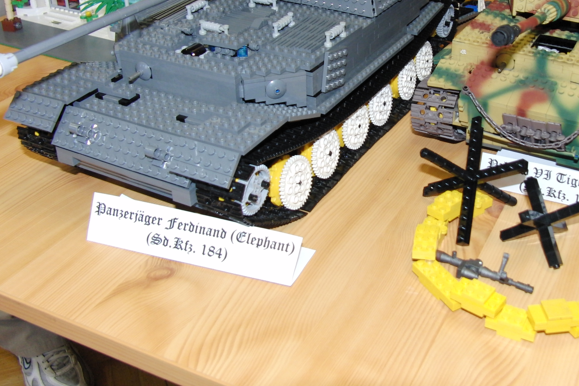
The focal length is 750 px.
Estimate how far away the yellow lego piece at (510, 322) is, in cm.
48.2
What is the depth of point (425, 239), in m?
0.537
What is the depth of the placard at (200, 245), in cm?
55.2
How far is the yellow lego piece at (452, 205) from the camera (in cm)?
58.9
